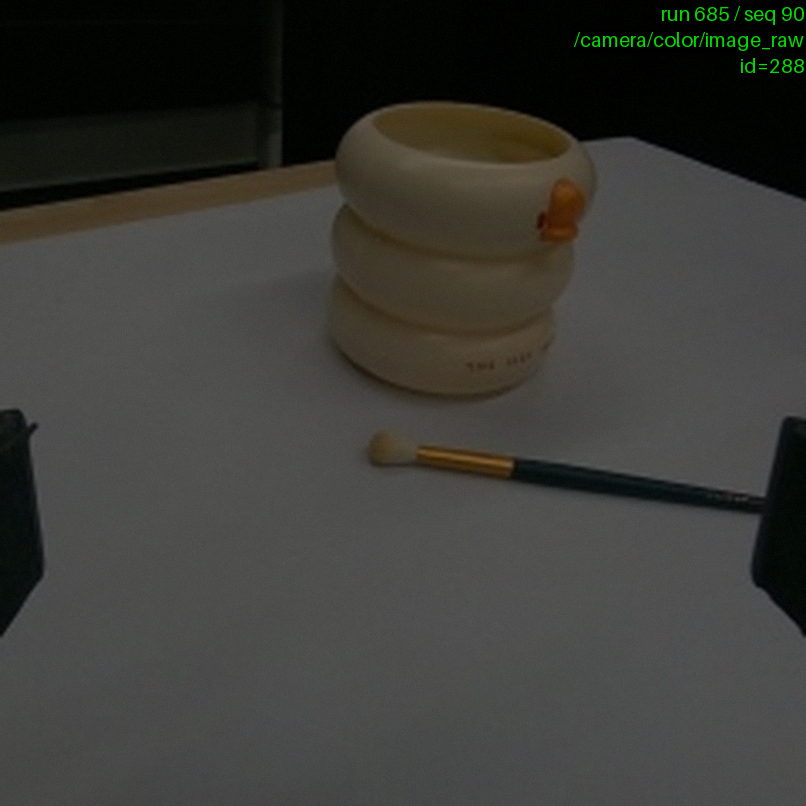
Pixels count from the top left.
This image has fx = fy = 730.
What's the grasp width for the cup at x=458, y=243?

94 millimeters

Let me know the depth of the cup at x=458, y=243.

265 millimeters

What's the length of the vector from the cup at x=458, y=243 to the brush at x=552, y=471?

91 millimeters

